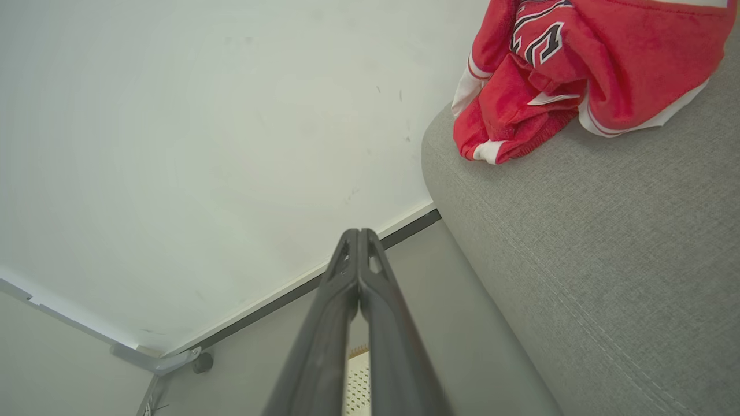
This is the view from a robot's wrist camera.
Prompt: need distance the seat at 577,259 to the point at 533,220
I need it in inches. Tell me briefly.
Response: About 2.0 inches apart.

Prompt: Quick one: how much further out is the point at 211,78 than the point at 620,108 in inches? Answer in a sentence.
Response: That's about 13.0 inches.

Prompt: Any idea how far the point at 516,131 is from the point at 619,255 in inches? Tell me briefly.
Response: Around 5.3 inches.

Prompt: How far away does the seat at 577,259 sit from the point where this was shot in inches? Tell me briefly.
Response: Close to 7.8 inches.

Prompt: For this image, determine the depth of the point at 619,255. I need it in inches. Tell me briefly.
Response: Around 7.0 inches.

